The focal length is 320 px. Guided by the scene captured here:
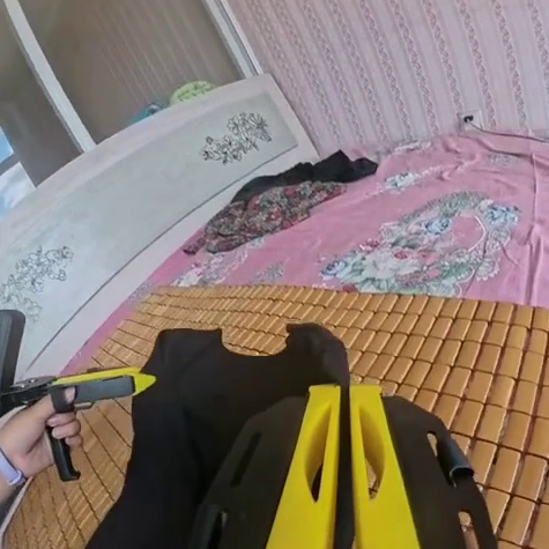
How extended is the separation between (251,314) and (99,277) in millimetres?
715

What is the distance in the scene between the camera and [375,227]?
2.105ft

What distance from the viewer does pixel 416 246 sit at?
1.670 feet

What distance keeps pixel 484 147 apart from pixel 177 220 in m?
1.029

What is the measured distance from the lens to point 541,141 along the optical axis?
75.6cm

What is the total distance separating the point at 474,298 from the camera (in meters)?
0.345

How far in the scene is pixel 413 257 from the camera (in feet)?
1.595

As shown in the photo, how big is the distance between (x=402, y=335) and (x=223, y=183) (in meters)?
1.122

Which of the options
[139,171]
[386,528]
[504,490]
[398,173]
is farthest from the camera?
[139,171]

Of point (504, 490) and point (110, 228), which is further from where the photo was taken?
point (110, 228)

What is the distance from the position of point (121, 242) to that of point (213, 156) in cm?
48.4

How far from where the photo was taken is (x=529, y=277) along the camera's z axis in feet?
1.076

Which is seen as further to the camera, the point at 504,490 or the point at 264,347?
the point at 264,347

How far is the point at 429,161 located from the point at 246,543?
1.027 metres

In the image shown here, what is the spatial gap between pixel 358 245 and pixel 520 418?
44.0cm

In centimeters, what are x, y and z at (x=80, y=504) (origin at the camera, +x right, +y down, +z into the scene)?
(-32.3, 31.2, 37.3)

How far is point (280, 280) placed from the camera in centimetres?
62.0

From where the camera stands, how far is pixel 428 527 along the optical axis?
0.048m

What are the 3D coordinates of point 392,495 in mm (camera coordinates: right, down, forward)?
(26, 49, 58)

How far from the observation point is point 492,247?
16.29 inches

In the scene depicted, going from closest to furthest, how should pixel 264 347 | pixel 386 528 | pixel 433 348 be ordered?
pixel 386 528 < pixel 433 348 < pixel 264 347

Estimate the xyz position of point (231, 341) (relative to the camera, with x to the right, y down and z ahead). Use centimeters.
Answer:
(-7.0, 10.3, 51.4)

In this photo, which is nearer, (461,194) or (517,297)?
(517,297)
